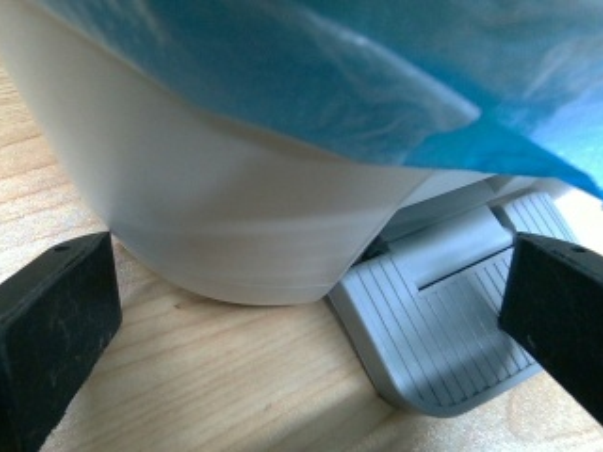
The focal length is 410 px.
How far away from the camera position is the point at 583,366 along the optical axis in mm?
73

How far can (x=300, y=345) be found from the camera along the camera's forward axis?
102mm

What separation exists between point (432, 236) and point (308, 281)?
0.044 meters

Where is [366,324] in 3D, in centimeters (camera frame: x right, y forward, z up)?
(1.5, 9.6, -2.3)

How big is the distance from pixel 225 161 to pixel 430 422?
8.6cm

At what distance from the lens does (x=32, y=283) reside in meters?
0.060

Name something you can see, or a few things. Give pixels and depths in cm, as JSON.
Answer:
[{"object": "pale blue liner", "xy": [394, 76], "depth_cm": 2.9}]

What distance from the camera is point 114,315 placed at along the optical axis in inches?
3.26

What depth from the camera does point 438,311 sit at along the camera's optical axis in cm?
10.0

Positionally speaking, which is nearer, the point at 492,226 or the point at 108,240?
the point at 108,240

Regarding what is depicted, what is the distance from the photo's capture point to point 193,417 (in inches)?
3.51

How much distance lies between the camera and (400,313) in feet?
0.323

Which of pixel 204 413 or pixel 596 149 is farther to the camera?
pixel 204 413

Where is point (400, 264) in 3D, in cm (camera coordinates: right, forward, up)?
(2.4, 10.3, -0.9)

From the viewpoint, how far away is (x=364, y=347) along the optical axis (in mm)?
99

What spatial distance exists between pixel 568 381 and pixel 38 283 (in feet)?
0.300

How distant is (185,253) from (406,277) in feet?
0.184

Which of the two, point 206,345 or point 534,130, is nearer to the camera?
point 534,130
